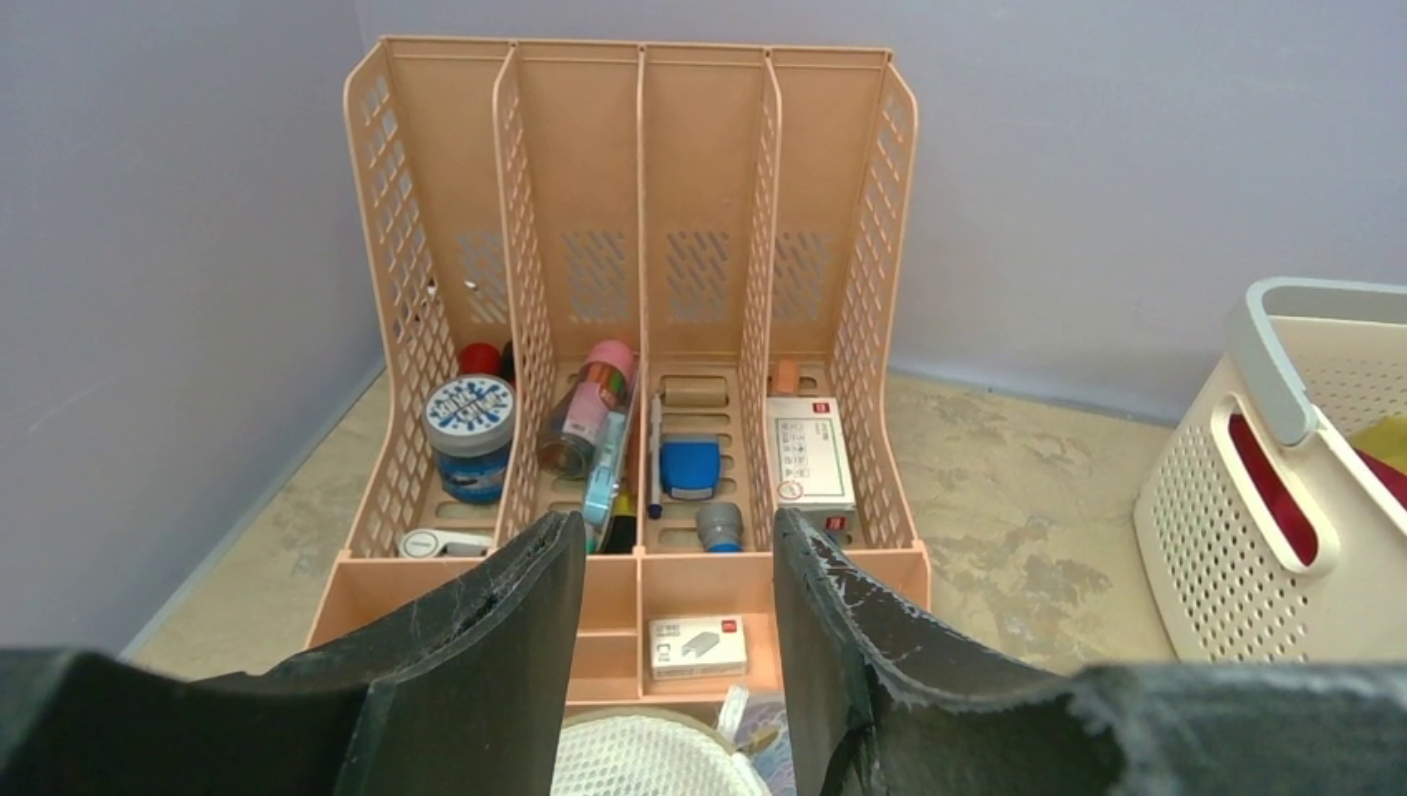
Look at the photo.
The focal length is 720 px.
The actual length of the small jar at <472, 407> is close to 9.0 cm.
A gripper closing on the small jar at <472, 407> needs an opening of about 5.4 cm.
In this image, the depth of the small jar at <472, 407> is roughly 48.8 cm.
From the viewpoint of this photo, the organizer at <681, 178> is 50.7 cm away.
